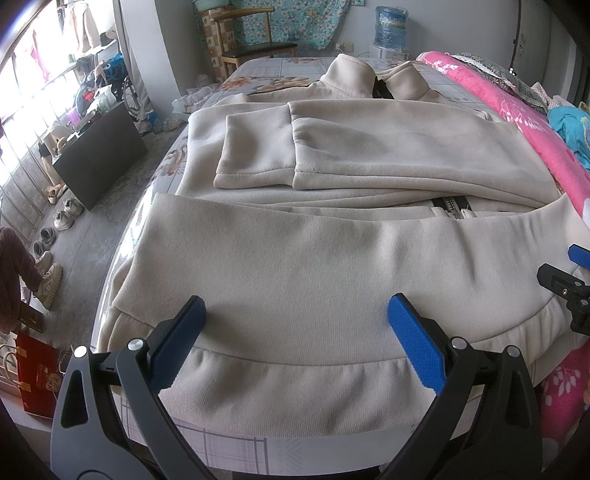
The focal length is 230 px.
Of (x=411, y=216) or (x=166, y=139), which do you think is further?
(x=166, y=139)

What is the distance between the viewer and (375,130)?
8.24 inches

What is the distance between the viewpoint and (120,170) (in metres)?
1.032

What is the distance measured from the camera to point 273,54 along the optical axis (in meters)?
1.030

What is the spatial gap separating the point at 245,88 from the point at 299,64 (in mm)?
215

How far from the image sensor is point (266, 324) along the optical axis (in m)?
0.112

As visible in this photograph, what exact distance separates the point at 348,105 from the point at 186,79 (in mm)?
1680

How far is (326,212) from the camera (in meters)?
0.148

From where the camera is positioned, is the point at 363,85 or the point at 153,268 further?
the point at 363,85

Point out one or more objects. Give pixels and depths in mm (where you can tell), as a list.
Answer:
- bed (236, 447)
- beige jacket (332, 266): 128 mm

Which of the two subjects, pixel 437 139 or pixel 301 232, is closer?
pixel 301 232

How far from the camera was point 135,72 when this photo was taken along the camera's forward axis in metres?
1.050

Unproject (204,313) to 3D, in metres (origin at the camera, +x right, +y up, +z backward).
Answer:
(-0.049, -0.041, -0.108)

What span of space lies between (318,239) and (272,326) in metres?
0.058

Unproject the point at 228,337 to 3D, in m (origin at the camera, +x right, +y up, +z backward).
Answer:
(-0.036, -0.054, -0.107)

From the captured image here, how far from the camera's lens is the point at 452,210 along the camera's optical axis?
15.0 centimetres

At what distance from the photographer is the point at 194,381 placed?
9.2 centimetres

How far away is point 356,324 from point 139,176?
1.363m
